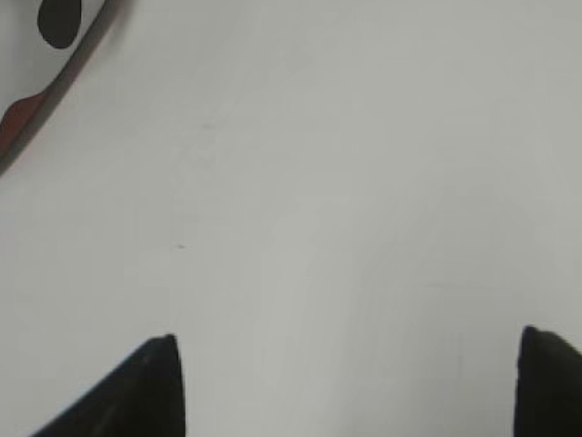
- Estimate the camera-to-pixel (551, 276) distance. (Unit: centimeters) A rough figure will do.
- 38 centimeters
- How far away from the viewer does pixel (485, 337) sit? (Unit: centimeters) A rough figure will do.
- 36 centimeters
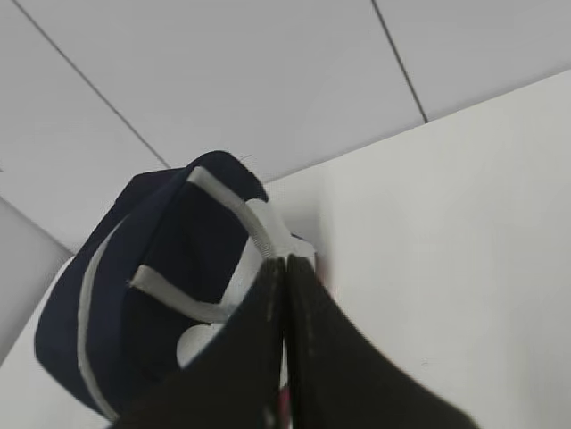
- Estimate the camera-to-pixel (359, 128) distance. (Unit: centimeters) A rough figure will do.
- 63 centimeters
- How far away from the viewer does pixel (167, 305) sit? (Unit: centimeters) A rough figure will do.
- 35 centimeters
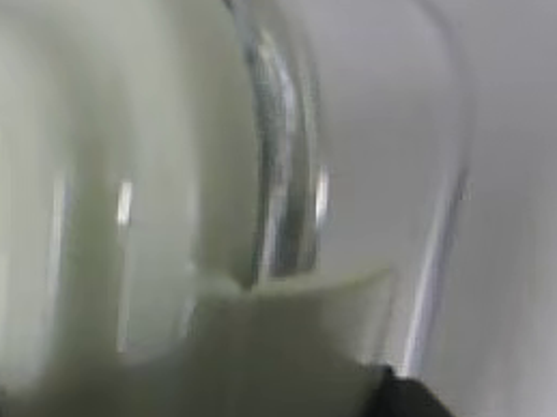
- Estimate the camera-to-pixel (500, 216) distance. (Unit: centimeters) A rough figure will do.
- 16 centimeters
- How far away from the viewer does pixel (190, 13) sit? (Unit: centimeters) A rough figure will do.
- 9 centimeters
